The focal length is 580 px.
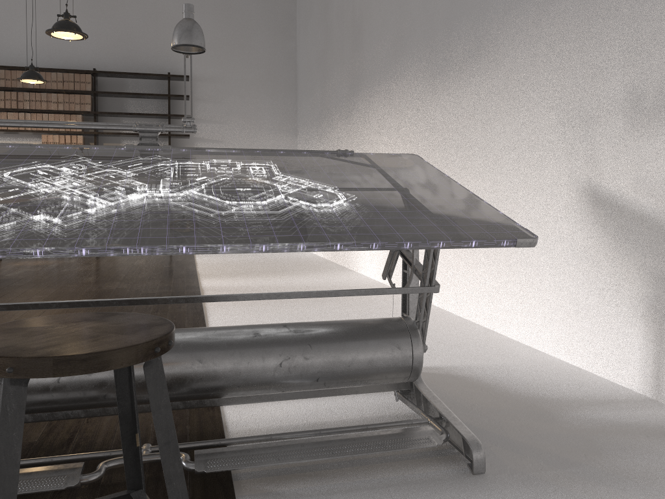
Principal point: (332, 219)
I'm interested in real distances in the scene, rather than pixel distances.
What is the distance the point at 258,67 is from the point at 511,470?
7730 mm

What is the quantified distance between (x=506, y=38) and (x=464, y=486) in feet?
7.72

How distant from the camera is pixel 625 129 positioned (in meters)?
2.23

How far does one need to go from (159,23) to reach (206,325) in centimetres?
618

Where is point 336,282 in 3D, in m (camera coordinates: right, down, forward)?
(0.04, 0.55, 5.02)

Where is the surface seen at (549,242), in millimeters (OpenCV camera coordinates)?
(1017, 109, 2702)

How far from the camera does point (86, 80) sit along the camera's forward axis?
771 cm

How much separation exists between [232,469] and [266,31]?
793cm

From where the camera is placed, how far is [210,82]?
837 centimetres

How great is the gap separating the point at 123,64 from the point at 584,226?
7.23m

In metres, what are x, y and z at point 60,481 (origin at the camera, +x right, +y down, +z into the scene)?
(-0.63, 0.61, 1.33)

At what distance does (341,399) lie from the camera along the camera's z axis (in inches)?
82.7

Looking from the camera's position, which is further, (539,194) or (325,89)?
(325,89)

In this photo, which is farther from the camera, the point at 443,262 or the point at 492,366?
the point at 443,262

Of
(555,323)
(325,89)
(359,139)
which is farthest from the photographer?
(325,89)

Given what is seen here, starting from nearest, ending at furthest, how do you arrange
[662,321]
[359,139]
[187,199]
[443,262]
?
[187,199], [662,321], [443,262], [359,139]

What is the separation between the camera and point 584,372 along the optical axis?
2.43m

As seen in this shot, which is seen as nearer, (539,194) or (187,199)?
(187,199)

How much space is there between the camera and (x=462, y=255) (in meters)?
3.54

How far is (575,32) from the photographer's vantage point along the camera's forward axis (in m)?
2.51

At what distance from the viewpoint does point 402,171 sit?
6.85 feet

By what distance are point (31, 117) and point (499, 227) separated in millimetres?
7557

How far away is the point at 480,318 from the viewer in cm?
333
